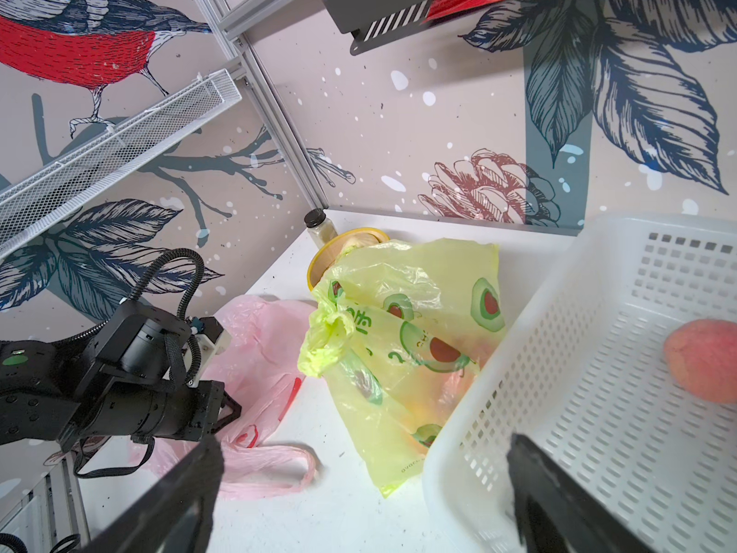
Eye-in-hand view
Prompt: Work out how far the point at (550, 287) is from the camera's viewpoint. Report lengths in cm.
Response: 31.5 centimetres

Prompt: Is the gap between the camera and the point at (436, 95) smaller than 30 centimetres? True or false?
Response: false

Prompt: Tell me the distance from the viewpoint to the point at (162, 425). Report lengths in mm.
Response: 341 millimetres

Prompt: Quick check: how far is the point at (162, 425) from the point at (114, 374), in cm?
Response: 8.8 centimetres

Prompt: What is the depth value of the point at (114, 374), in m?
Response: 0.287 metres

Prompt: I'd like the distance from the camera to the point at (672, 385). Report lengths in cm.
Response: 30.9 centimetres

